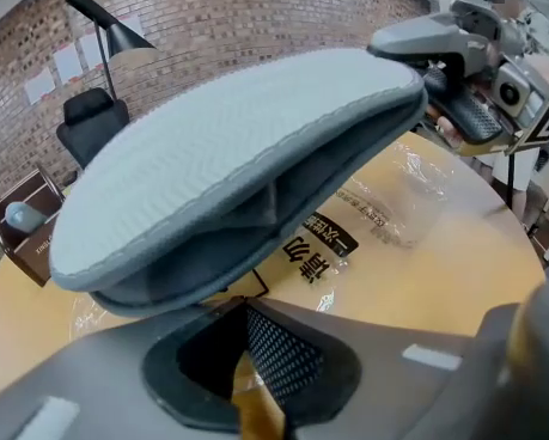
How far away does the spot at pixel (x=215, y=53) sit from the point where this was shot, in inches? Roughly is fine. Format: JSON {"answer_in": 43}
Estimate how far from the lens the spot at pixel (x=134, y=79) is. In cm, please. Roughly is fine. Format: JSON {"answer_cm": 91}
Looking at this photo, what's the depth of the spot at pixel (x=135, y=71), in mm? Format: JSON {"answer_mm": 880}
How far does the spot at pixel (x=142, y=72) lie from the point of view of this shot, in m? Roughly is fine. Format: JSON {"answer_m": 0.91}
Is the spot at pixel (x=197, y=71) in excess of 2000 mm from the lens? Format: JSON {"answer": false}
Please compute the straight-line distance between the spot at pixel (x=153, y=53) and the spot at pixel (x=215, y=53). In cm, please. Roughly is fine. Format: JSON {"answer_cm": 51}
